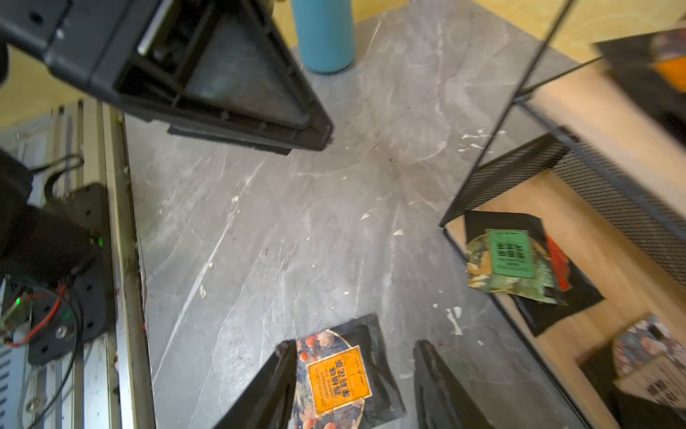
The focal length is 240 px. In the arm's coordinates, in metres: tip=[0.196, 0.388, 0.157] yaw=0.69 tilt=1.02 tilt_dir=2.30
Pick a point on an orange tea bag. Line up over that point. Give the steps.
Orange tea bag: pixel (339, 379)
Where the gripper would land: (361, 365)
Error right in the image ≈ -0.019 m
Error up in the image ≈ -0.010 m
Image right, in the arm's axes = (cos(yaw), sin(yaw)) = (cos(0.69), sin(0.69)) = (0.771, 0.637)
Image up, in the arm's axes = (-sin(yaw), cos(yaw)) = (-0.637, 0.771)
Move = error right × image right + error up × image up = -0.019 × (0.771, 0.637) + (-0.010) × (-0.637, 0.771) = (-0.008, -0.020) m
New position = tip + move = (0.196, 0.388) + (-0.008, -0.020) = (0.188, 0.368) m
Length of the move = √((-0.008)² + (-0.020)²) = 0.022 m
Lined up before the move (within 0.02 m)? 0.022 ≥ 0.02, so no
